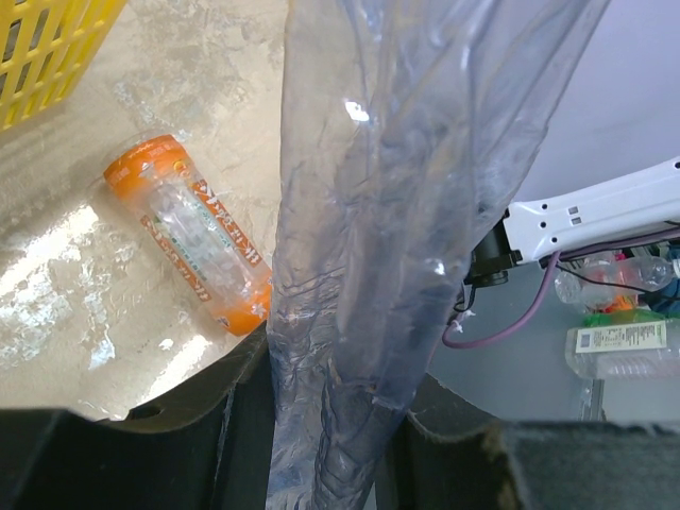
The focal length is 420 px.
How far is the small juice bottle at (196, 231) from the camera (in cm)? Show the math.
Physical size ≈ 6.0 cm
Edge pixels: (166, 256), (225, 209)
Size in the image = √((225 − 166)² + (256 − 209)²) = 75 px
Depth = focal length × physical size / size in the image = 420 × 6.0 / 75 = 33.6 cm
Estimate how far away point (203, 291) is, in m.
0.337
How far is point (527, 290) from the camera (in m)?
0.736
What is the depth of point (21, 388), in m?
0.279
